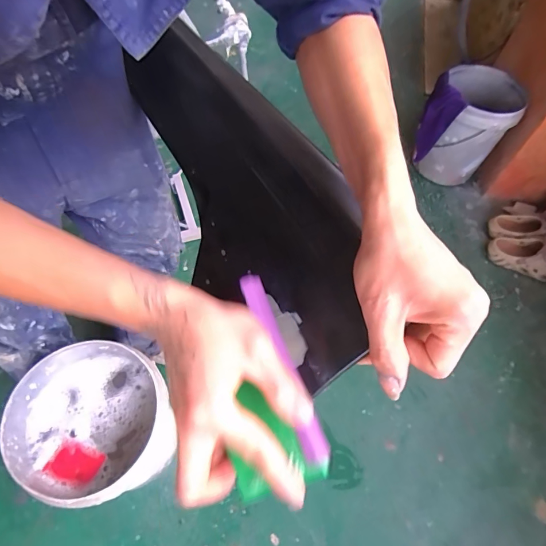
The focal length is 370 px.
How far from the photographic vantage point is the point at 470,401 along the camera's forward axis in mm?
1048

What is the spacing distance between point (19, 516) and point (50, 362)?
1.368ft

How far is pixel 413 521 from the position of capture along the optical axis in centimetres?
91.6

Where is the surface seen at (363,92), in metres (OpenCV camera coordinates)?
(0.069, -0.139, 0.283)

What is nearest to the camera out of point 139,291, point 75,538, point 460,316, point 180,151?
point 460,316

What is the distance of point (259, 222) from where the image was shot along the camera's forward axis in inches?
13.36

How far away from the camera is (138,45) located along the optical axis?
0.864ft

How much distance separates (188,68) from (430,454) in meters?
1.046

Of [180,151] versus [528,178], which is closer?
[180,151]

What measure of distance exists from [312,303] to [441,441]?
927 mm

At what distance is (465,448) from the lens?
3.234 feet

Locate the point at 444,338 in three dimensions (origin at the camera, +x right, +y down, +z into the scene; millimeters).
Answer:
(105, 40, 225)

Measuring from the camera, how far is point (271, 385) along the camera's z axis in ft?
0.829

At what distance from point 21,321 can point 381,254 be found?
642 millimetres

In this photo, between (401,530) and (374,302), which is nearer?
(374,302)

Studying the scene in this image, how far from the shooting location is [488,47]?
1.609m

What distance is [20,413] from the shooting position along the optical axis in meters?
0.723

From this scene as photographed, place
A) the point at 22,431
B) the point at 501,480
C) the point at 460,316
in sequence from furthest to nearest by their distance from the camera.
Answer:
the point at 501,480, the point at 22,431, the point at 460,316

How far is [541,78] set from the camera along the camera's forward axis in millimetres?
1188

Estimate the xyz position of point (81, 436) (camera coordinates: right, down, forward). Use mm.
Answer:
(-384, 327, 738)

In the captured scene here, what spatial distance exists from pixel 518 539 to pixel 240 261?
1.070 m

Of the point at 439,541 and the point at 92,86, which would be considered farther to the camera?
the point at 439,541

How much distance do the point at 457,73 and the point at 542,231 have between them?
625 mm
